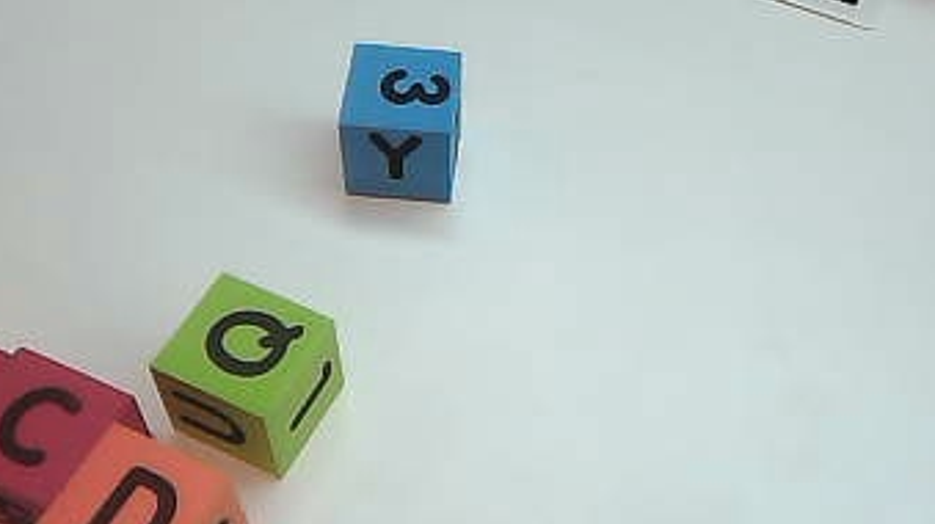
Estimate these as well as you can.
[request] If the robot turns its camera a little to the right, does the green block seen at 246,373 move toward the middle of the view?
[reply] no
[request] To make the blue block seen at 401,122's bounding box enclose the green block seen at 246,373 as well, do you extend it on the right or left side?
[reply] left
[request] If this image loads line by line from the top down, which of the green block seen at 246,373 or the blue block seen at 401,122 appears on screen first?
[reply] the blue block
